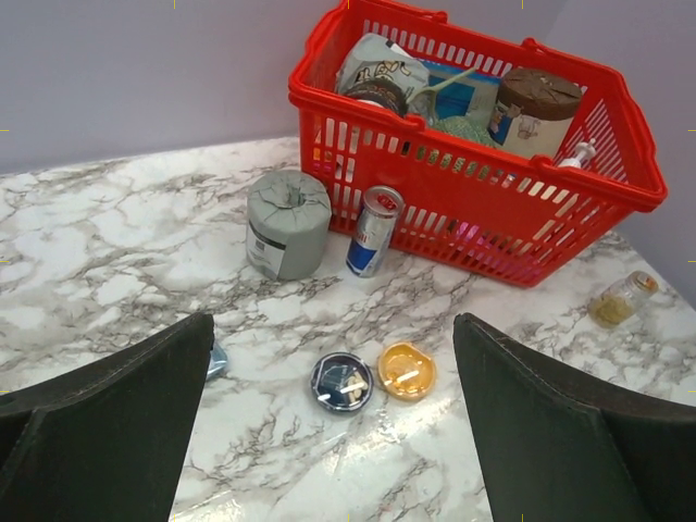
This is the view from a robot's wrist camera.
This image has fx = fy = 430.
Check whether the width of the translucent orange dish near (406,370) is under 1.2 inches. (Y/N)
N
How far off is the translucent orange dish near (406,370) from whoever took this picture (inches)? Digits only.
21.2
